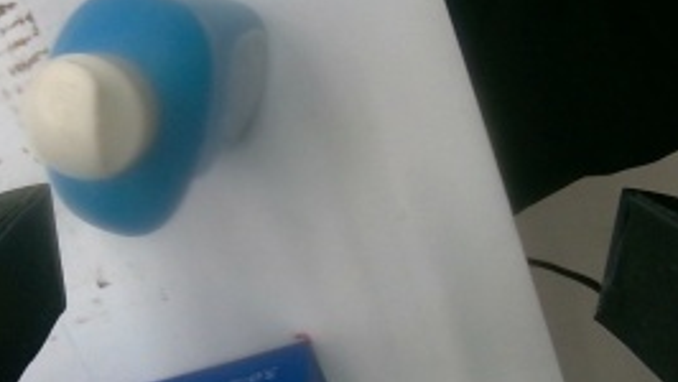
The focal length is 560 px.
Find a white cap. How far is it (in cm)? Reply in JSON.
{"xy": [87, 105], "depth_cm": 13.1}
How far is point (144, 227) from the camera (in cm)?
18.5
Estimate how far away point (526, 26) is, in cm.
42.3
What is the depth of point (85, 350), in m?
0.38
